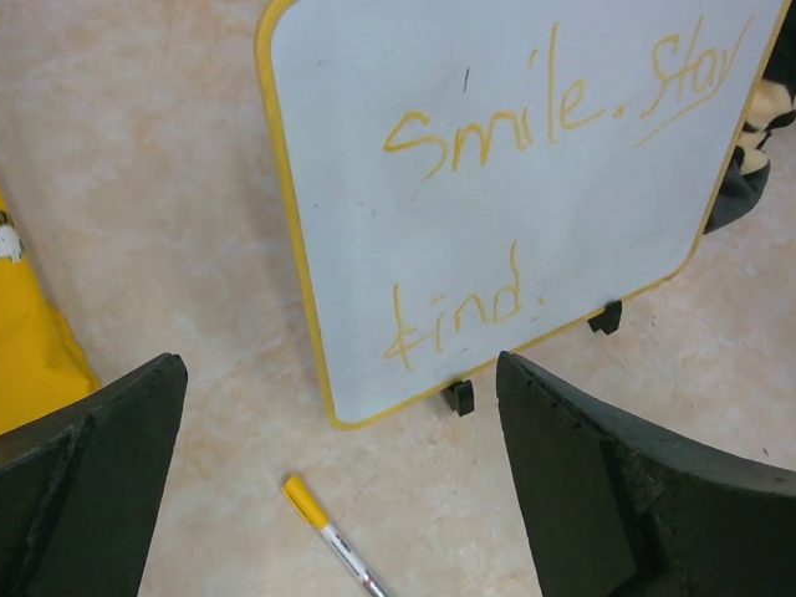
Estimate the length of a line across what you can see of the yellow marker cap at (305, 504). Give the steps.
Actual span ~ 4.1 cm
Edge pixels: (287, 479), (321, 527)
Span in pixels = sqrt((321 - 287)**2 + (527 - 479)**2) = 59 px
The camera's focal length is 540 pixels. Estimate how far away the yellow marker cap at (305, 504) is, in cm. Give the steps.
Distance from the camera = focal length * actual span / span in pixels = 540 * 4.1 / 59 = 37.5 cm
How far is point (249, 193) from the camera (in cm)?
45.1
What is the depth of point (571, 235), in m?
0.370
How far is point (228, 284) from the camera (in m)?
0.424
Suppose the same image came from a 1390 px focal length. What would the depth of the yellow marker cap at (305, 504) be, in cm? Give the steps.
Distance from the camera = focal length * actual span / span in pixels = 1390 * 4.1 / 59 = 96.6 cm
